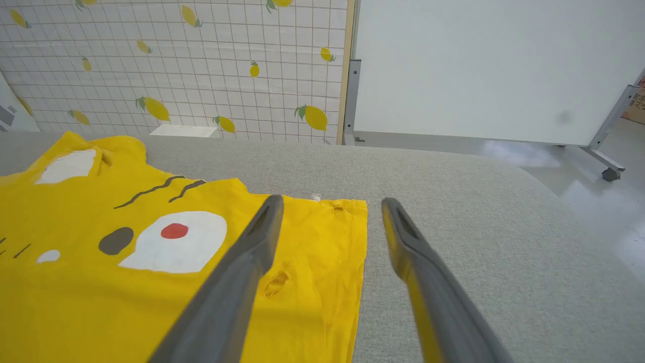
How far away from the viewer does point (187,94) sit (centimetres)? Tell me briefly.

The estimated depth of point (187,94) from the camera is 86.3 cm.

Depth reading at point (234,135) (centimetres)? Tell me briefly.

The estimated depth of point (234,135) from the camera is 95.5 cm.

Roughly how far is point (234,135) from point (106,52) in the actual scene (centimetres)? Tell me briefly.

In the real scene, point (234,135) and point (106,52) are separated by 48.0 cm, point to point.

Point (557,241) vs point (526,338): is the first one nearer the camera? (yes/no)

No.

What's the distance between point (187,94) and point (526,338) (centimetres)? Tell me briefly.

Going straight from point (187,94) to point (526,338) covers 101.9 cm.

Find the real distance, not the image one, between point (152,316) and point (541,325). (in centimetres) Tell me briefly.

The vector from point (152,316) to point (541,325) has a length of 30.3 cm.

